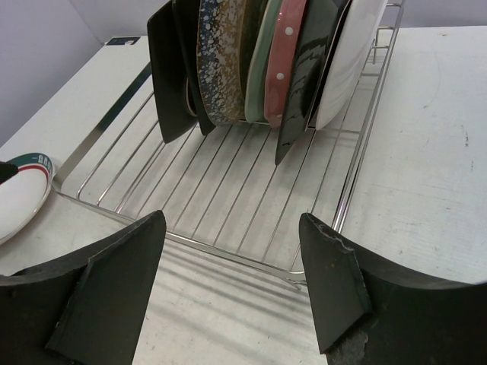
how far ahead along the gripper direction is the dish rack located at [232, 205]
~13.9 cm

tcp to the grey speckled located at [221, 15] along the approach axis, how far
~17.4 cm

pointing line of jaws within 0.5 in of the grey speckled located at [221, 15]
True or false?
False

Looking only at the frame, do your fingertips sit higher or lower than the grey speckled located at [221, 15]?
Lower

